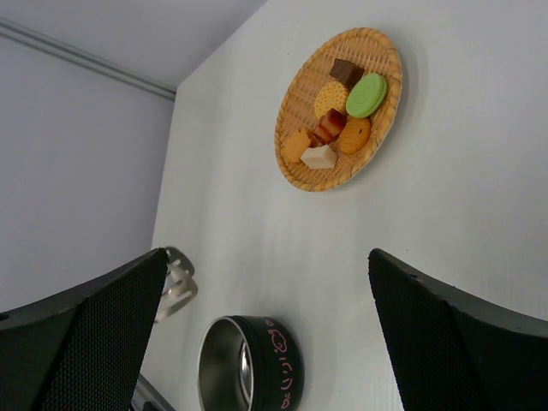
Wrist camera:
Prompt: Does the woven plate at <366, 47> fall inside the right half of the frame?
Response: yes

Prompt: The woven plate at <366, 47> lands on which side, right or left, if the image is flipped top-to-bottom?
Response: right

